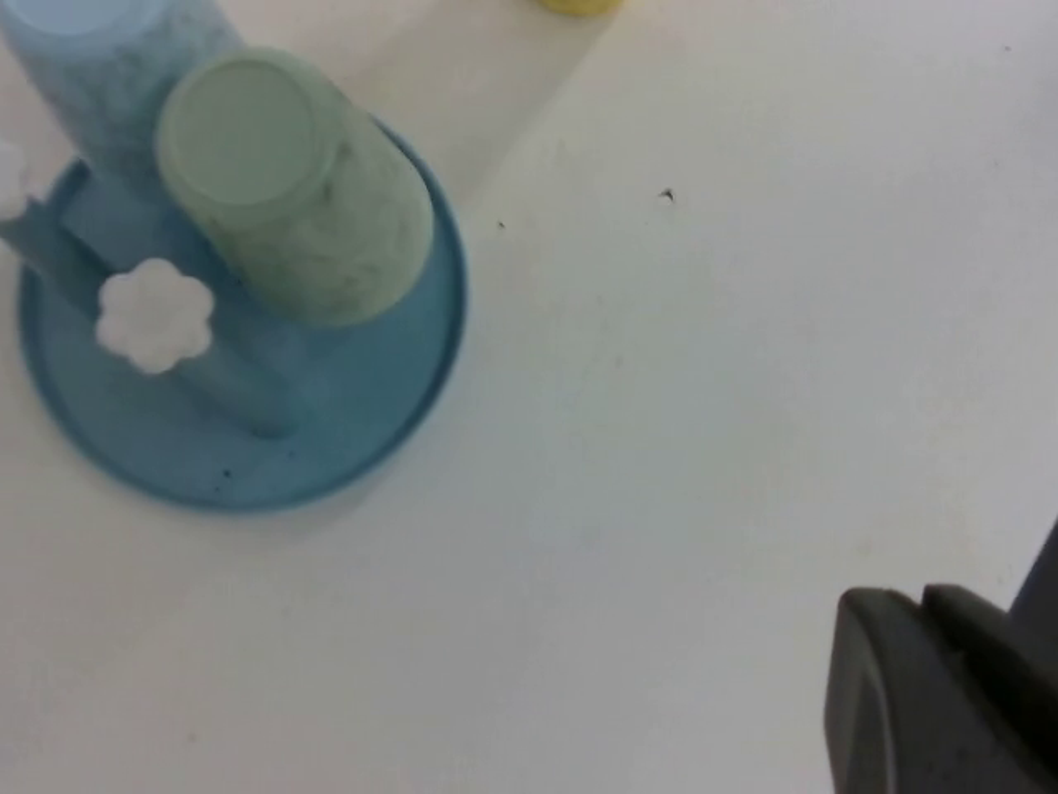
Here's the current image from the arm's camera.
* **the cup located at (x=314, y=207) camera depth:** 11.6 in
* **width of the cup located at (x=314, y=207):** 2.5 in
* **the cup located at (x=314, y=207) actual length:** 4.1 in
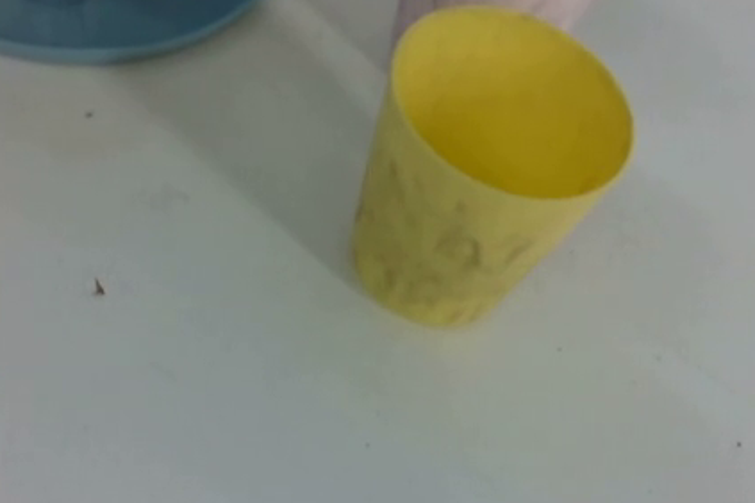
* **the cup located at (x=504, y=131) camera depth:** 14.5 in
